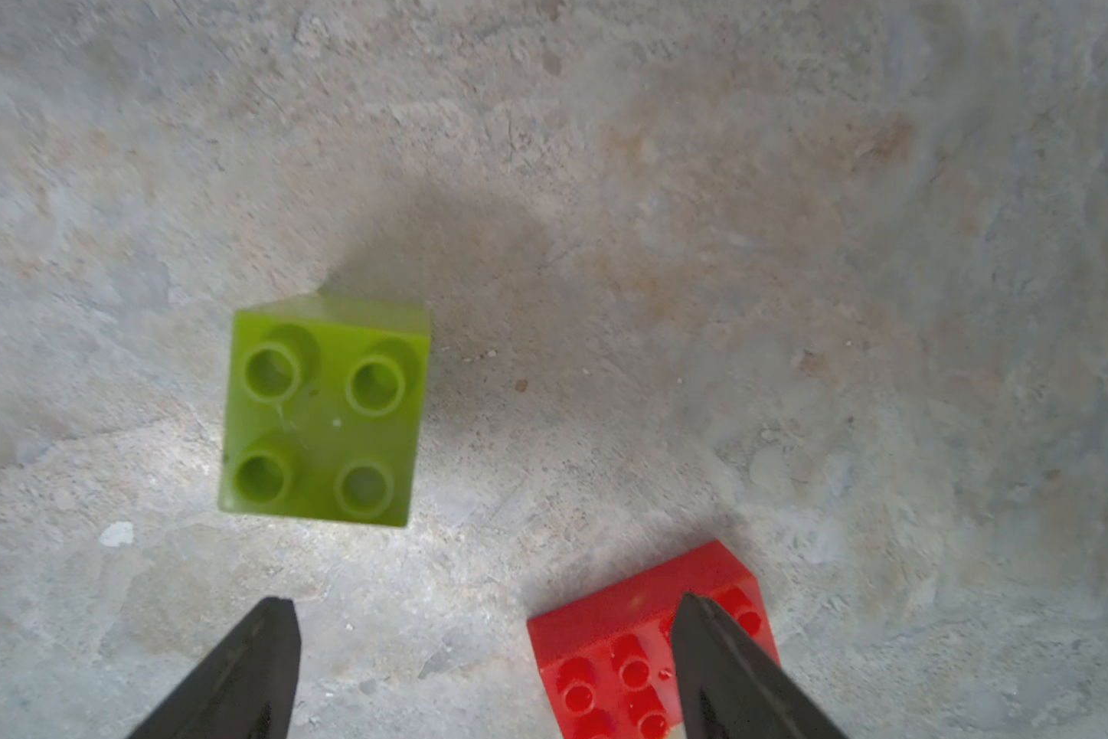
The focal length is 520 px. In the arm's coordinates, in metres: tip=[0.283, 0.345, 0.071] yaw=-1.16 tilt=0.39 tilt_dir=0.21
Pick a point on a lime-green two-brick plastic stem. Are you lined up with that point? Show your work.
Lime-green two-brick plastic stem: at (328, 359)
Where the gripper would land: (468, 490)
Offset right in the picture ≈ -0.027 m
Offset up in the picture ≈ 0.046 m
Picture right, in the arm's axes = (cos(yaw), sin(yaw)) = (cos(-1.16), sin(-1.16)) = (0.399, -0.917)
Picture up, in the arm's axes = (-sin(yaw), cos(yaw)) = (0.917, 0.399)
Move = offset right × picture right + offset up × picture up = -0.027 × (0.399, -0.917) + 0.046 × (0.917, 0.399) = (0.031, 0.043) m
New position = tip + move = (0.283, 0.345) + (0.031, 0.043) = (0.314, 0.388) m
Length of the move = √(0.031² + 0.043²) = 0.053 m
Lined up (within 0.02 m)? 0.053 ≥ 0.02, so no
